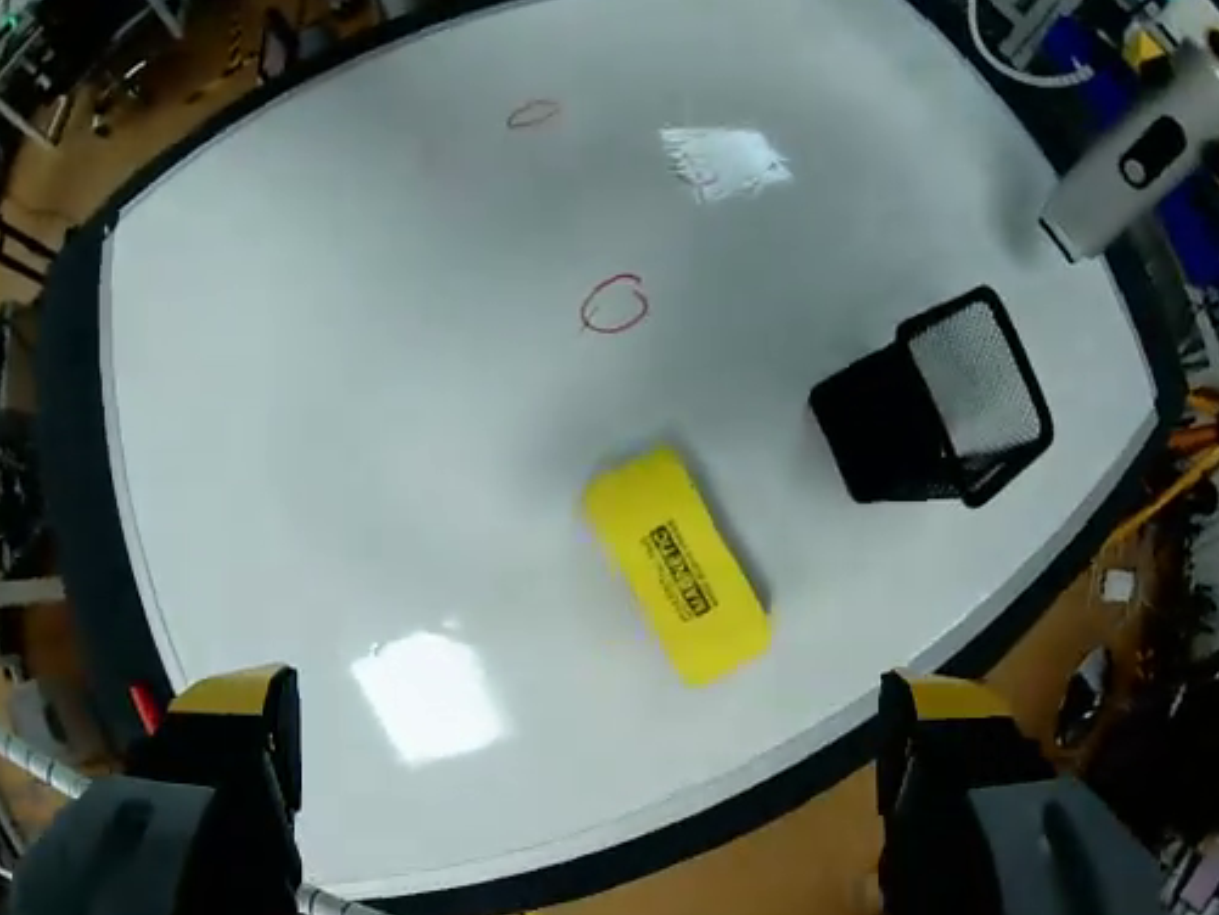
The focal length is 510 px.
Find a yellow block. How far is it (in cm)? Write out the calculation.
Position in the image: (650, 517)
Opposite edges: (633, 591), (724, 540)
Size in the image = √((724 - 633)² + (591 - 540)²) = 104 px
True size ≈ 4.8 cm
Distance = focal length · true size / size in the image = 510 · 4.8 / 104 = 23.5 cm
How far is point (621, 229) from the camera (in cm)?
27.6
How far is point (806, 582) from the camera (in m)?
0.25
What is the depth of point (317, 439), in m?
0.26
